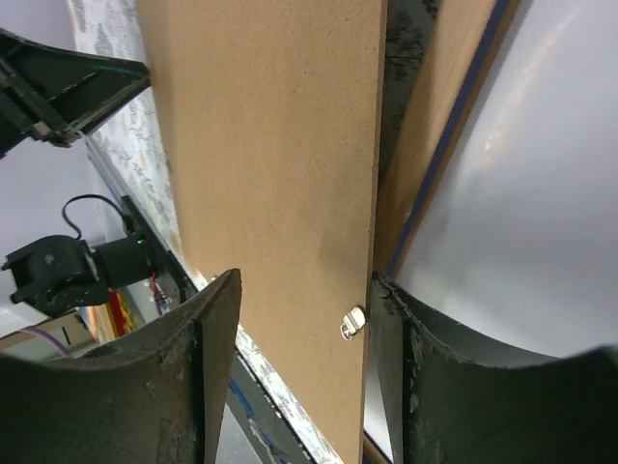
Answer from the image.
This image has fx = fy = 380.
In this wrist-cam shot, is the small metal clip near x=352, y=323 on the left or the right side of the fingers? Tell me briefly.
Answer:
Should be right.
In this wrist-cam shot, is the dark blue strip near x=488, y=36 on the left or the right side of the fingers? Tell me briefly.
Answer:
Should be right.
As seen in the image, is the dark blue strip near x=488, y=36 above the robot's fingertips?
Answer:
Yes.
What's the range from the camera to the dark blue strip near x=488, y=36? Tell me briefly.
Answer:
Close to 10.5 cm.
